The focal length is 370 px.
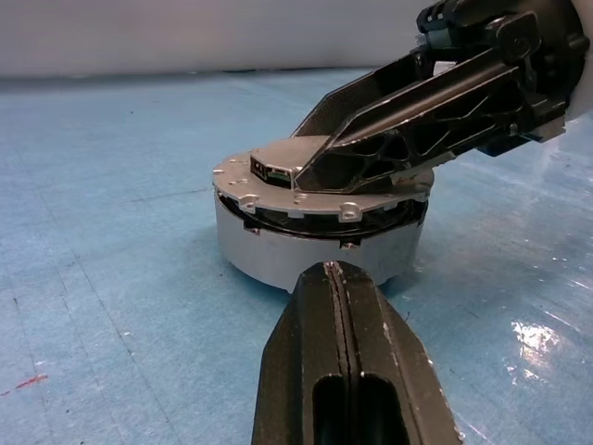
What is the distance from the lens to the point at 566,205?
0.248 metres

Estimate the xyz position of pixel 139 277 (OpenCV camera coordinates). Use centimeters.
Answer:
(-6.6, 2.2, 15.1)

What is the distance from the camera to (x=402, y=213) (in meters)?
0.135

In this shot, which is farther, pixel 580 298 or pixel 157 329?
pixel 580 298

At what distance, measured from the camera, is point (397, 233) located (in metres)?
0.131

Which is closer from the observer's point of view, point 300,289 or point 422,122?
point 300,289

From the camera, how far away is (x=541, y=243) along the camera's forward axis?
202 mm

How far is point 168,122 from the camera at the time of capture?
0.328m

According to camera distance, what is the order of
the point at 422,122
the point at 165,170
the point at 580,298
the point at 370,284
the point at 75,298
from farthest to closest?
the point at 165,170 → the point at 580,298 → the point at 75,298 → the point at 422,122 → the point at 370,284

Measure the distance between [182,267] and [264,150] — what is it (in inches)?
2.44

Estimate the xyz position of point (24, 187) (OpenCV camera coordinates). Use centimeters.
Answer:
(-15.8, -2.2, 20.7)

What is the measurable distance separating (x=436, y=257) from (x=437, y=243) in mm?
14

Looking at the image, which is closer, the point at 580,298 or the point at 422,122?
the point at 422,122

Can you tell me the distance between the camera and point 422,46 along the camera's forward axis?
158mm

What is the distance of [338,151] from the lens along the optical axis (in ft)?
0.370

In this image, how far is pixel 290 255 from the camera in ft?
0.417

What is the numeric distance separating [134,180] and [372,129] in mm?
169

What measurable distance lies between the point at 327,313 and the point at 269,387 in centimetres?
1.8

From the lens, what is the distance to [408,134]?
0.113 m

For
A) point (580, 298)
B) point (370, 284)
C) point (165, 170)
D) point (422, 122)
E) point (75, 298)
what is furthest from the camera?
point (165, 170)

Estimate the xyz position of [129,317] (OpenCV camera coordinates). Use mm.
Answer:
(-61, 34, 132)

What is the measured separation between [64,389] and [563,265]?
0.725 ft

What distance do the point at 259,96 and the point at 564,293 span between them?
14.63 inches
